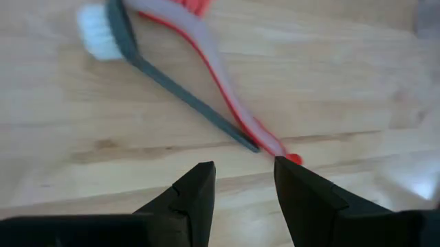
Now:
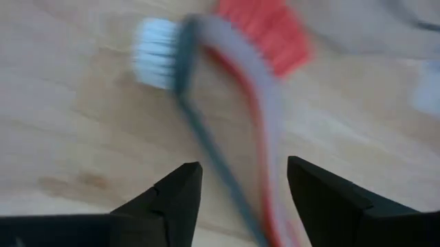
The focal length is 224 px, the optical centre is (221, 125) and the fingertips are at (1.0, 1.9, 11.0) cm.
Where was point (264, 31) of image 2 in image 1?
out of view
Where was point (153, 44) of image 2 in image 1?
[94, 27]
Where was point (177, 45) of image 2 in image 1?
[110, 23]
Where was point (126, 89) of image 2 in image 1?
[94, 70]
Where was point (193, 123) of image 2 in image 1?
[156, 75]
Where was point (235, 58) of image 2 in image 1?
[157, 11]
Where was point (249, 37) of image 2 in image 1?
out of view
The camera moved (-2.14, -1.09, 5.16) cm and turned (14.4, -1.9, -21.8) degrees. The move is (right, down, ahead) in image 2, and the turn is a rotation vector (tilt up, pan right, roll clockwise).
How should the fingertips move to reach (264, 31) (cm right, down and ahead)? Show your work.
In image 1: out of view, so can't triangulate
Estimated depth ≈ 12.7 cm
Right of the camera = (x - centre x) * depth / focal length = (264 - 221) * 12.7 / 224 = 2.4 cm
Down from the camera = (y - centre y) * depth / focal length = (31 - 125) * 12.7 / 224 = -5.3 cm
Offset = (right, down, depth) - fingertips = (2.4, -5.3, 12.7) - (1.0, 1.9, 11.0) = (1.4, -7.2, 1.7) cm
Between the fingers? no
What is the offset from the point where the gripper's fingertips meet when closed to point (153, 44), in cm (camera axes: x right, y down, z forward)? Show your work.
In image 1: (94, 27)
Lens distortion: small, but the parallax is too slight for a reliable depth
Estimated depth ≈ 11.4 cm
Right of the camera = (x - centre x) * depth / focal length = (153 - 221) * 11.4 / 224 = -3.5 cm
Down from the camera = (y - centre y) * depth / focal length = (44 - 125) * 11.4 / 224 = -4.1 cm
Offset = (right, down, depth) - fingertips = (-3.5, -4.1, 11.4) - (1.0, 1.9, 11.0) = (-4.5, -6.0, 0.4) cm
Between the fingers? no
